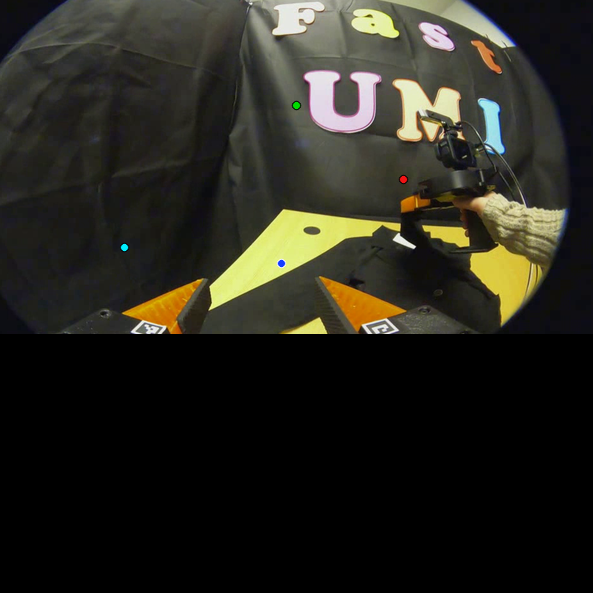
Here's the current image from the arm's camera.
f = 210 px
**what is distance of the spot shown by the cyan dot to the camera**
0.306 meters

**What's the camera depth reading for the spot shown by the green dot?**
0.807 meters

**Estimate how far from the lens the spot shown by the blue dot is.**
0.384 meters

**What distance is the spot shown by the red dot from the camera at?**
0.729 meters

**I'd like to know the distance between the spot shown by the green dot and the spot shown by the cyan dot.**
0.809 meters

